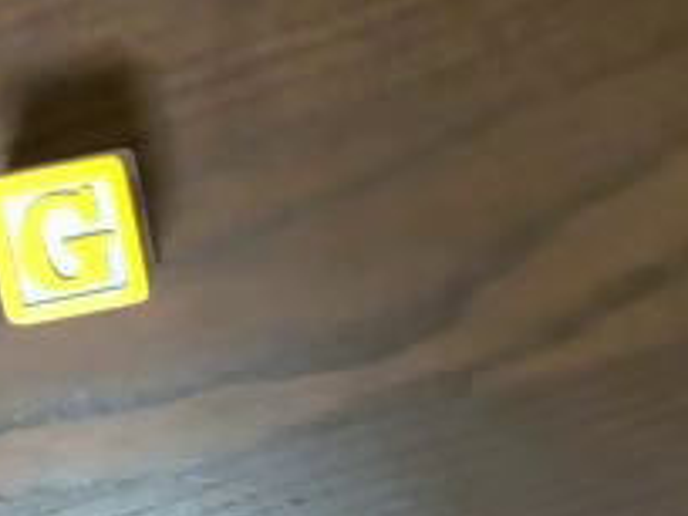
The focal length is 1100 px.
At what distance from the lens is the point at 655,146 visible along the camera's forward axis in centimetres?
25.7

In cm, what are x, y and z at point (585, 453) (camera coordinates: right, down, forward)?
(5.4, 4.6, 26.5)

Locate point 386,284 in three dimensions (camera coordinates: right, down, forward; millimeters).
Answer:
(8, 6, 254)

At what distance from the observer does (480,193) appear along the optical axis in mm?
254

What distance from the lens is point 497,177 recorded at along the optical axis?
25.4 centimetres

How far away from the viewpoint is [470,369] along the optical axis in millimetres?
259

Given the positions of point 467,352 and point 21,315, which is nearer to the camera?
point 21,315

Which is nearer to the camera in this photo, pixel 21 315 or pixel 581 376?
pixel 21 315

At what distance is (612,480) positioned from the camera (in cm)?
26.6

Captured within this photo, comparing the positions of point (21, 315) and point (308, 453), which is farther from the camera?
point (308, 453)

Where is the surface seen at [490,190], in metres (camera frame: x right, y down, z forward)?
(0.031, -0.015, 0.254)

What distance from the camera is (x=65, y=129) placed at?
241 millimetres

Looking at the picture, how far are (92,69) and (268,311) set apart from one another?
67 millimetres

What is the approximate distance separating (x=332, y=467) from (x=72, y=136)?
9.7 cm

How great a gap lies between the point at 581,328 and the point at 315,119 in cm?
7.7

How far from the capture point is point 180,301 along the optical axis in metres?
0.249

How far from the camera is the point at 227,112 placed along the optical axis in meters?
0.245

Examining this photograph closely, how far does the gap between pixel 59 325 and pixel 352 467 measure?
7.6cm

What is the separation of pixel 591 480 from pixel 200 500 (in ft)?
0.298

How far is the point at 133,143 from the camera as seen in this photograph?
243mm

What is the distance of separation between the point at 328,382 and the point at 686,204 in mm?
87
